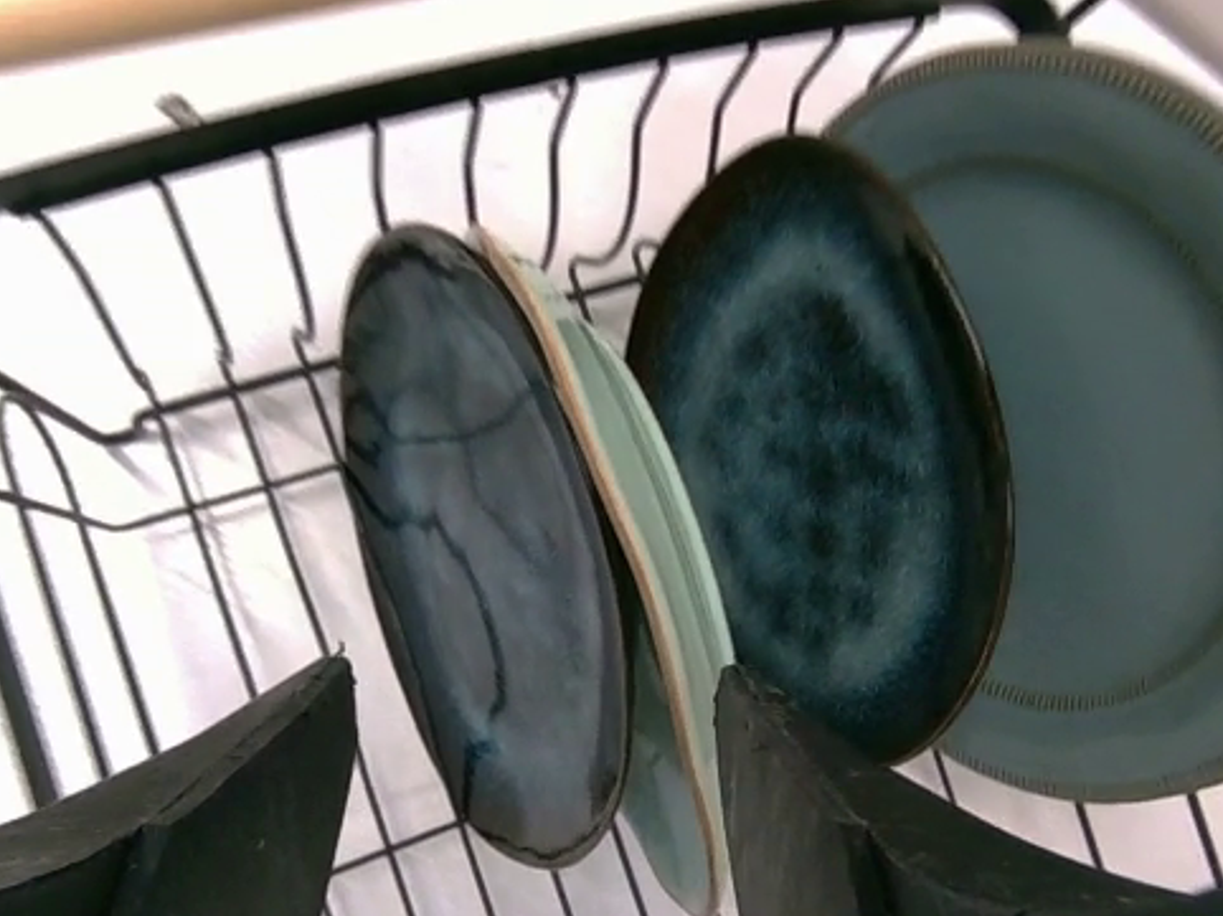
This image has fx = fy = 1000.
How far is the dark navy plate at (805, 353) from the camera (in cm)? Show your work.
Physical size ≈ 17.8 cm
Edge pixels: (735, 162), (940, 730)
Size in pixels = √((940 - 735)² + (730 - 162)²) = 604 px
Distance from the camera = focal length × physical size / size in pixels = 1000 × 17.8 / 604 = 29.5 cm
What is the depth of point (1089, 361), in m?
0.264
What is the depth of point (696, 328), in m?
0.339
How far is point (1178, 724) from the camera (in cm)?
26.7
